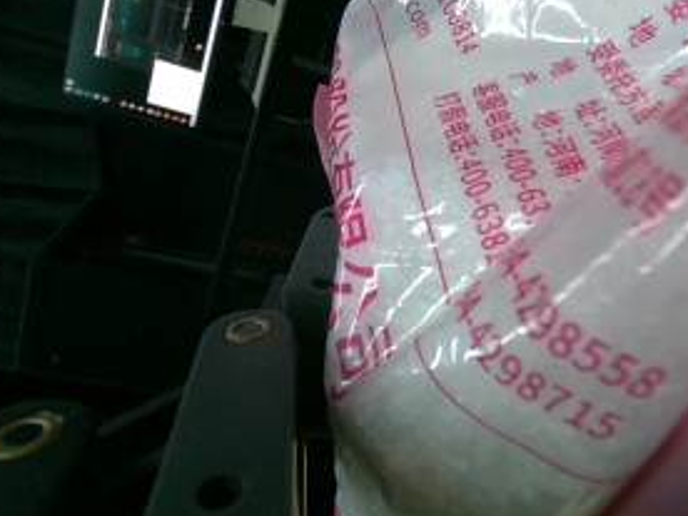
[request] What's the depth of the surface at (61, 113) in this frame? [m]
[reply] 2.02
[request] The surface at (487, 439) or the surface at (233, 58): which one is nearer the camera?
[reply] surface at (487, 439)
[request] how far away is the surface at (103, 180) from the camera in this shot
[m]
[reply] 1.95
